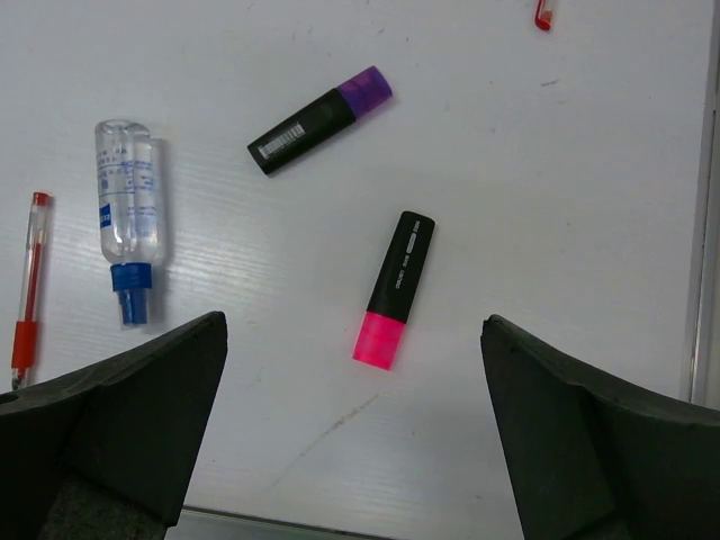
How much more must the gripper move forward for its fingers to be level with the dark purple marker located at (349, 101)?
about 19.4 centimeters

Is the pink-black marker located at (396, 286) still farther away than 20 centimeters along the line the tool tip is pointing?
no

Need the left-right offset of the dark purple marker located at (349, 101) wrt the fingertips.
0.9 centimeters left

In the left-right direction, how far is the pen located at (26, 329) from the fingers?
21.2 centimeters left

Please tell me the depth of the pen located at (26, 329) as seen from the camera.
about 27.6 centimeters

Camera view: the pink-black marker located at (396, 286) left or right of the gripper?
right

